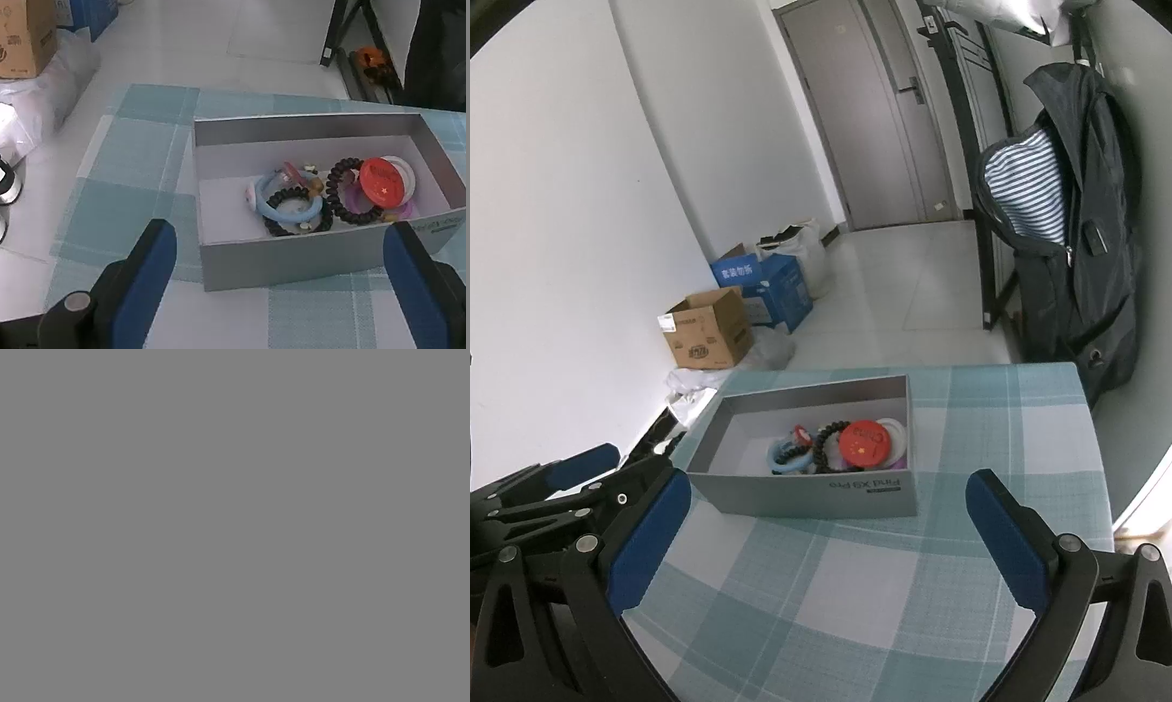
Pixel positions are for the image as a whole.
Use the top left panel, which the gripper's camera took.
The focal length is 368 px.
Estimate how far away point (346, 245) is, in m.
0.207
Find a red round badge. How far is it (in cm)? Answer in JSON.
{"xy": [381, 182], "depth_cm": 26.9}
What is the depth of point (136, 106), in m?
0.332
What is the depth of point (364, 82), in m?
1.109
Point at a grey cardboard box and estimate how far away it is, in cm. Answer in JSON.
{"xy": [289, 264], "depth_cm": 21.0}
